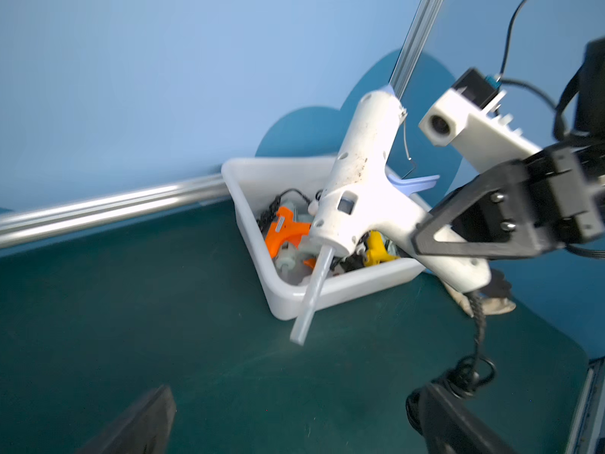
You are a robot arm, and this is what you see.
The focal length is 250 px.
What distance separates the yellow glue gun at x=377, y=252 from the camera? No need to be exact. Say it as you would aloud.
Answer: forty-seven centimetres
What's the depth to the orange glue gun at x=287, y=232? No need to be exact. Say it as you would aloud.
Answer: forty-four centimetres
Hey, which is nearer the camera, the spot at pixel x=127, y=341 or the spot at pixel x=558, y=283?
Answer: the spot at pixel x=127, y=341
What's the z-distance of the spot at pixel x=267, y=203 from the camera? No need to be exact. Say it as you would aloud.
Answer: fifty-four centimetres
